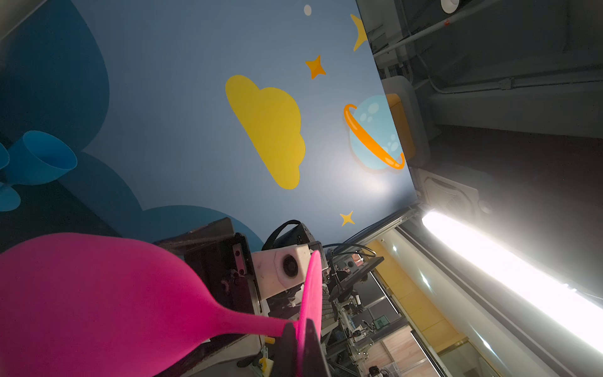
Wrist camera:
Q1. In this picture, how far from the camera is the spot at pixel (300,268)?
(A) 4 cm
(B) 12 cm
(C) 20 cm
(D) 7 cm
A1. C

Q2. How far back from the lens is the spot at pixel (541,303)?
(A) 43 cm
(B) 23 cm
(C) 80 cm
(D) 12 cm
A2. A

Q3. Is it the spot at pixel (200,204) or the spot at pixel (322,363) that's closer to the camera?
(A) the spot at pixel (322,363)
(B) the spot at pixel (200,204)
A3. A

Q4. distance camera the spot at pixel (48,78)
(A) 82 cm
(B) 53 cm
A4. B

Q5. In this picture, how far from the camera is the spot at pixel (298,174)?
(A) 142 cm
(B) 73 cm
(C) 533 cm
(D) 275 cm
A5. B

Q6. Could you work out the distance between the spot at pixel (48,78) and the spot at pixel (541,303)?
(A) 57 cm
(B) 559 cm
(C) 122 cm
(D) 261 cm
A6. C

